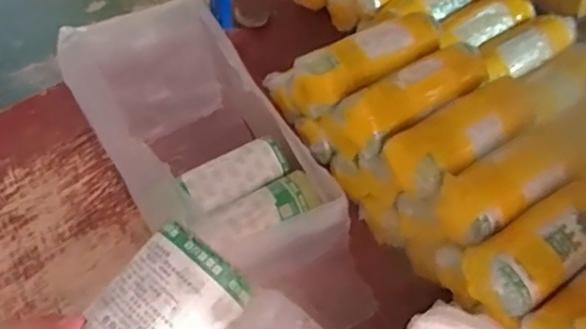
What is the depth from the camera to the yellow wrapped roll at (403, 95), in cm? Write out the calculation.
Edge pixels: (330, 144), (479, 55)
Actual span across the line of sight ≈ 27.1 cm
Span in the image = √((479 − 330)² + (144 − 55)²) = 174 px
Focal length ≈ 570 px
Distance from the camera = focal length × actual span ÷ span in the image = 570 × 27.1 ÷ 174 = 88.8 cm
